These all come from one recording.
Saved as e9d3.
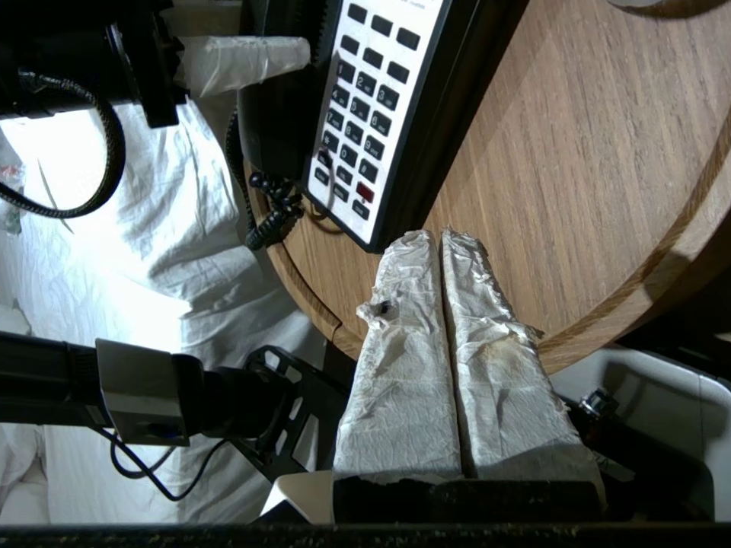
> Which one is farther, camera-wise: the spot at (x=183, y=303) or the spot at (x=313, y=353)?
spot at (x=313, y=353)
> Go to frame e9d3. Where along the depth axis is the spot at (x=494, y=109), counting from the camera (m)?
0.282
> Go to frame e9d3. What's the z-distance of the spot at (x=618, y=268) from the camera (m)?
0.235
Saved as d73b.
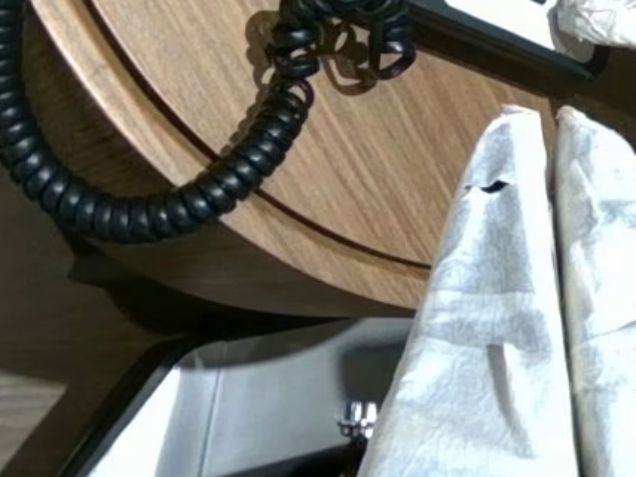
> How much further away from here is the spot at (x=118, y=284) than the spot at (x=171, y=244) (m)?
0.672
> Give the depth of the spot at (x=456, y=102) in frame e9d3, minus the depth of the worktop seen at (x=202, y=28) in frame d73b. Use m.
-0.072
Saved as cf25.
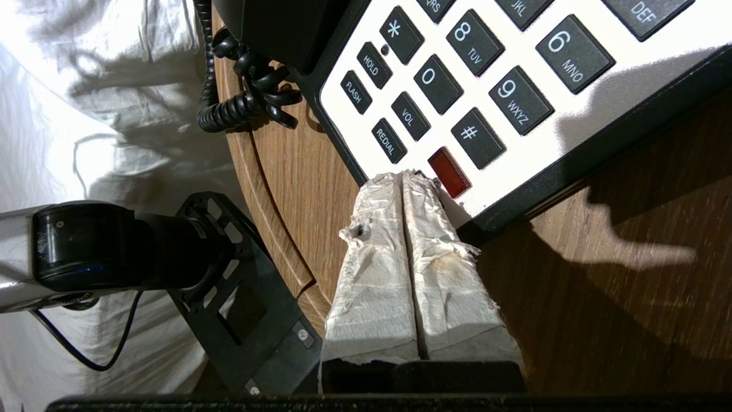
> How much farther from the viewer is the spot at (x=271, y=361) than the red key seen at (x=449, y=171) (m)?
0.282
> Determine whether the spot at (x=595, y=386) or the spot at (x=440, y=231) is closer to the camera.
spot at (x=440, y=231)
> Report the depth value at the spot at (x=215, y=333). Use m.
0.441
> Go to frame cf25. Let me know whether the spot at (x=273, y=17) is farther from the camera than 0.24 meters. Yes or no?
No.
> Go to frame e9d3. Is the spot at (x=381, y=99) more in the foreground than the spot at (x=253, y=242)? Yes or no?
Yes.
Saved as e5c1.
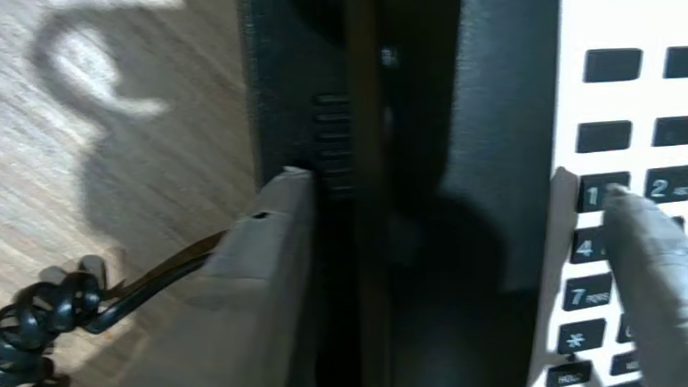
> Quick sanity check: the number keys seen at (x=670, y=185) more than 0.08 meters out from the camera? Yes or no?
Yes.
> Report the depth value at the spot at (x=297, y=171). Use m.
0.148
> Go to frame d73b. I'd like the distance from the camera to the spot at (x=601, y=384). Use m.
0.091
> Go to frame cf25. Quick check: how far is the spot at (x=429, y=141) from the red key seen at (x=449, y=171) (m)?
0.012
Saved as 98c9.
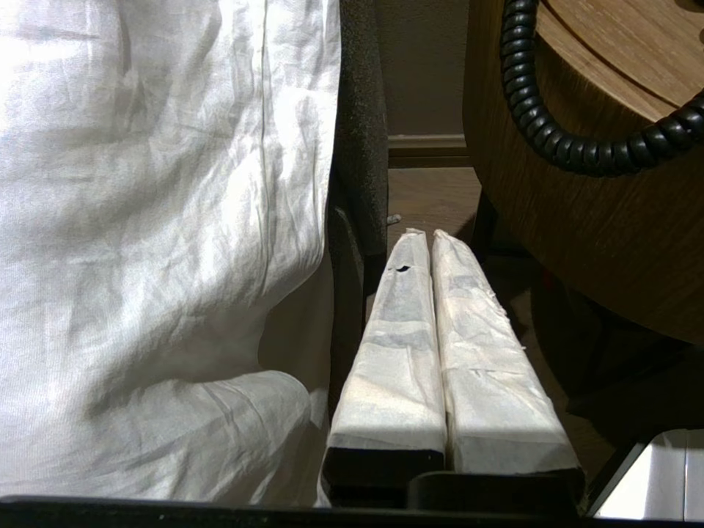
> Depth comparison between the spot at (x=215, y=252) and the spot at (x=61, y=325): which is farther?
spot at (x=215, y=252)
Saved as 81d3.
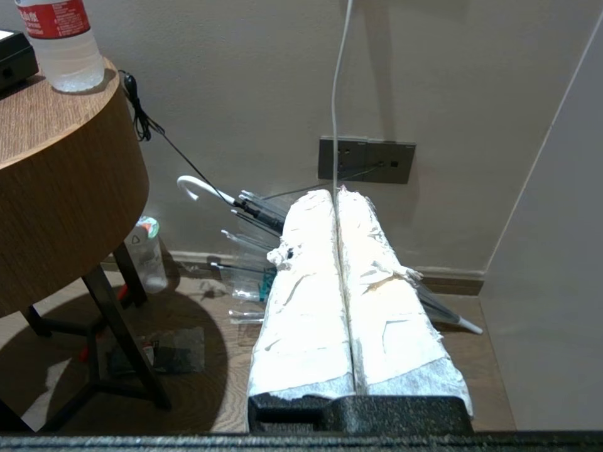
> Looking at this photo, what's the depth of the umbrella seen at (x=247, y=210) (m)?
0.797
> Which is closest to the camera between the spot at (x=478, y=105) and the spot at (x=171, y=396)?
spot at (x=478, y=105)
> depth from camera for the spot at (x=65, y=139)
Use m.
0.386
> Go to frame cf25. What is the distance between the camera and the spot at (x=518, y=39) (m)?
0.094
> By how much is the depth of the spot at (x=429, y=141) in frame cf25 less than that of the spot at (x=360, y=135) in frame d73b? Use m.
0.257
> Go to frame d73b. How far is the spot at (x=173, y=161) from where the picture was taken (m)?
0.333
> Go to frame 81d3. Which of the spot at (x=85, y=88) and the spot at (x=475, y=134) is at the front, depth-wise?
spot at (x=85, y=88)
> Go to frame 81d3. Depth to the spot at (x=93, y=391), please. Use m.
0.786
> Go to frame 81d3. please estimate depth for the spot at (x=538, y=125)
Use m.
0.705
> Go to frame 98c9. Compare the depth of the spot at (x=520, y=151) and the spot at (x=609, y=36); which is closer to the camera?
spot at (x=609, y=36)
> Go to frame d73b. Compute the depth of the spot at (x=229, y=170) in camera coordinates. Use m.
0.325
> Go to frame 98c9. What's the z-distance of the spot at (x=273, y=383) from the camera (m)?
0.247
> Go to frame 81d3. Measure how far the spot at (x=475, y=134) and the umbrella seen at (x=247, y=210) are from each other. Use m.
0.446
